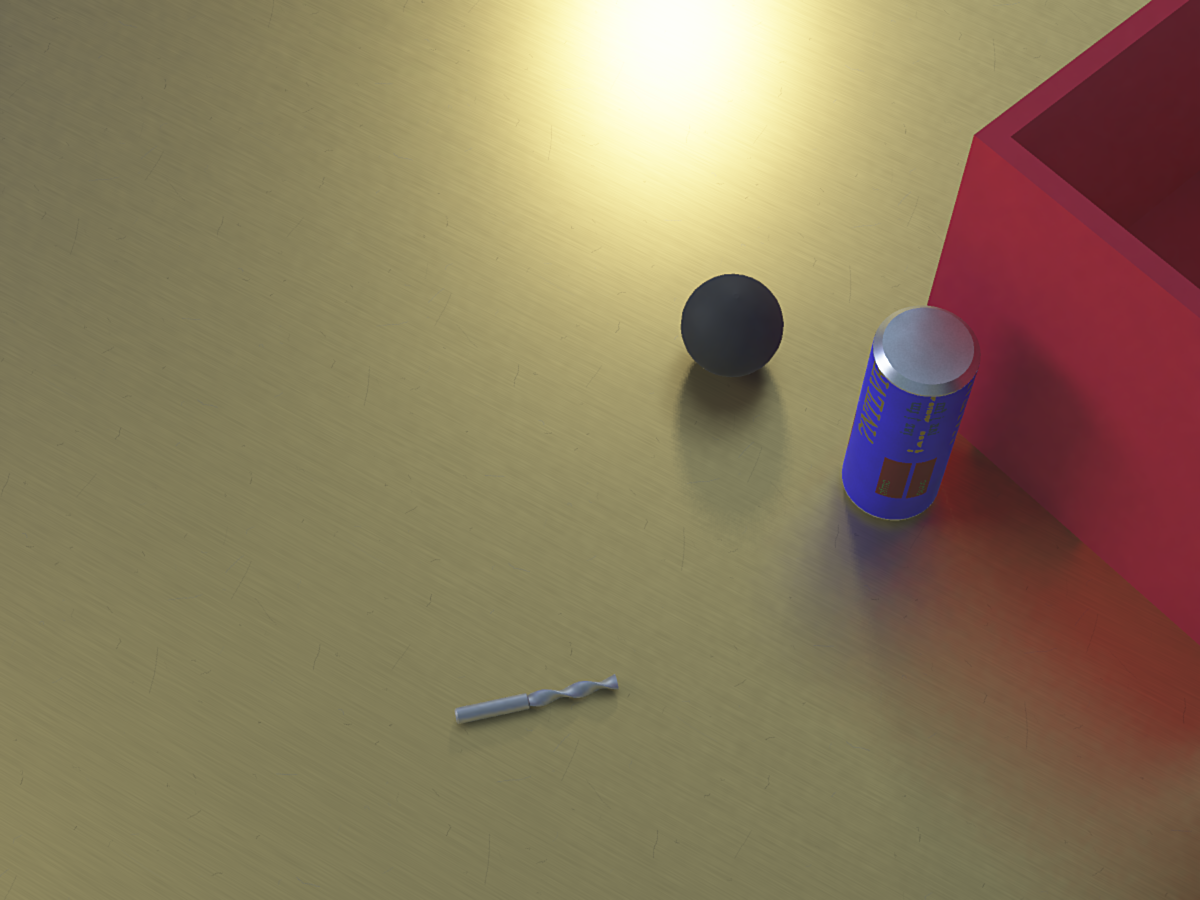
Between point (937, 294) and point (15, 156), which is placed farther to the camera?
point (15, 156)

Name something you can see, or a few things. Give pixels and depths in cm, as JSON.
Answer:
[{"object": "ball", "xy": [732, 325], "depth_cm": 115.3}]

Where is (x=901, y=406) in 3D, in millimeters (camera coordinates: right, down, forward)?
(148, -21, 1055)

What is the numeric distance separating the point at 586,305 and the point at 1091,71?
1.064ft

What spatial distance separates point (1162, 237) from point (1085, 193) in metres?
0.122

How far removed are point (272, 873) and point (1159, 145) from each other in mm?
616

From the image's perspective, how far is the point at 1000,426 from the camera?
114.5 cm

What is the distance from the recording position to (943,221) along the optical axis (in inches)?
49.47

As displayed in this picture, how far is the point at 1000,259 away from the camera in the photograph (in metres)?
1.053

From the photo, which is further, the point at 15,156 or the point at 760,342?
the point at 15,156

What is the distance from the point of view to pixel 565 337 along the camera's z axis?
1.208 m

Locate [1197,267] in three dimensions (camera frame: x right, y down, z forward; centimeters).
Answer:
(34.5, -10.5, 124.1)

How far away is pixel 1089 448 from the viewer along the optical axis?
109.1 centimetres

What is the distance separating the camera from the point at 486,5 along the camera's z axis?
1.332m

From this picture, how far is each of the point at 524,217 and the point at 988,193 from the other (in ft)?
1.051

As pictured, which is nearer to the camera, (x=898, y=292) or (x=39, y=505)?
(x=39, y=505)

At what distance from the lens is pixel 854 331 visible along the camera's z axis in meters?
1.215

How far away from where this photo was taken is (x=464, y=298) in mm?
1220
